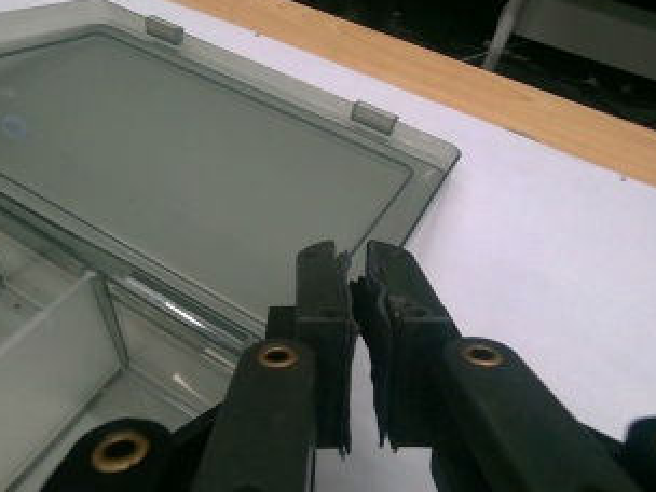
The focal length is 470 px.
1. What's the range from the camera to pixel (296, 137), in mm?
197
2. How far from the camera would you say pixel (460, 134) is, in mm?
225
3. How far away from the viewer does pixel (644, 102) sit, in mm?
1682
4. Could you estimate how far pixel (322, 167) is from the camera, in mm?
187
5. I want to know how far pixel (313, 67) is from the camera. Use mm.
246
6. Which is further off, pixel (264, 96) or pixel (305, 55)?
pixel (305, 55)
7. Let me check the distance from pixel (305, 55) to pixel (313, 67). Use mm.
14
